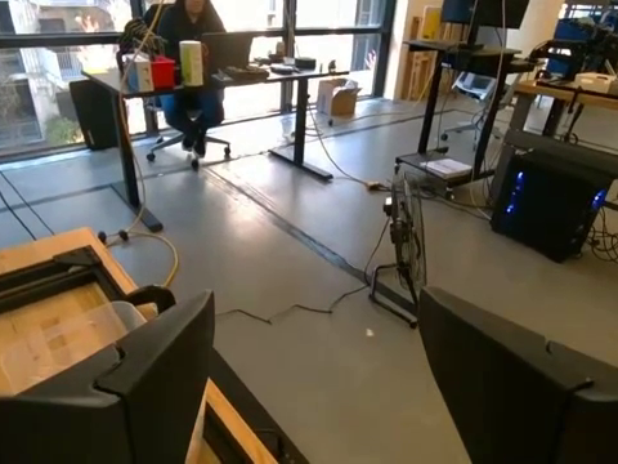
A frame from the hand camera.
- more distant: point 366,257 or point 301,80: point 301,80
- the person at pixel 174,26 distance from lens: 2.4 m
- est. distance point 565,285 to point 61,75: 3.7 m
- point 210,392 range from camera: 0.5 m
- farther item, point 565,285 vs point 480,72: point 480,72
- dist point 366,257 to the person at pixel 174,26: 1.8 m
- measured depth of point 61,75: 3.1 m
- point 301,80 to point 480,72 straight line: 1.2 m
